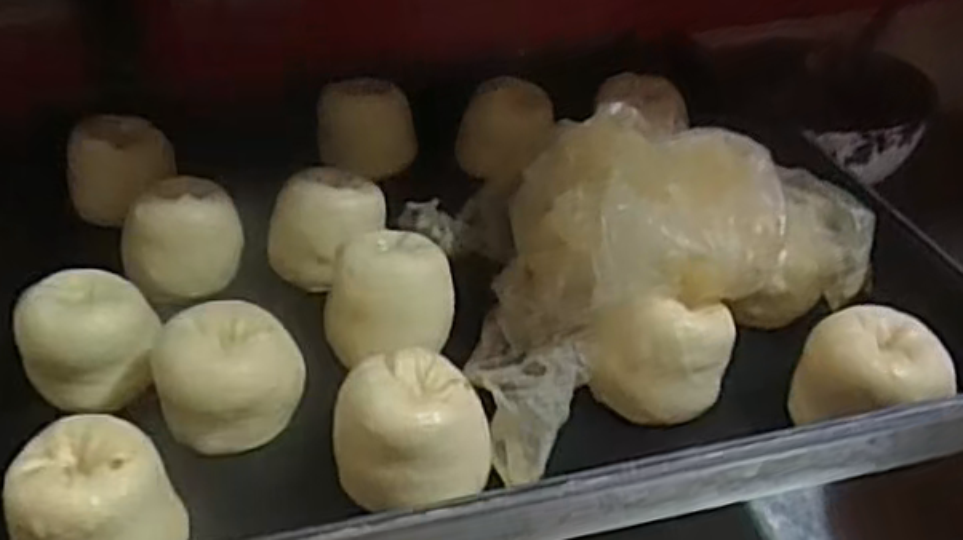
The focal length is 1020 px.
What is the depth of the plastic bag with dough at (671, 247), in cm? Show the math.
Opposite edges: (491, 283), (864, 283)
Actual span ≈ 17.0 cm
Span in pixels = 864 - 491 = 373 px
Depth = focal length · actual span / span in pixels = 1020 · 17.0 / 373 = 46.5 cm
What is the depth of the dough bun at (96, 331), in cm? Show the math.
Opposite edges: (12, 327), (161, 327)
Actual span ≈ 6.6 cm
Span in pixels = 161 - 12 = 149 px
Depth = focal length · actual span / span in pixels = 1020 · 6.6 / 149 = 45.2 cm
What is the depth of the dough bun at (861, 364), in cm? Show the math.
Opposite edges: (786, 402), (955, 371)
Actual span ≈ 7.1 cm
Span in pixels = √((955 - 786)² + (402 - 371)²) = 172 px
Depth = focal length · actual span / span in pixels = 1020 · 7.1 / 172 = 42.1 cm
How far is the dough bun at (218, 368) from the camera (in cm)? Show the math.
Opposite edges: (152, 377), (306, 377)
Actual span ≈ 6.5 cm
Span in pixels = 306 - 152 = 154 px
Depth = focal length · actual span / span in pixels = 1020 · 6.5 / 154 = 43.1 cm
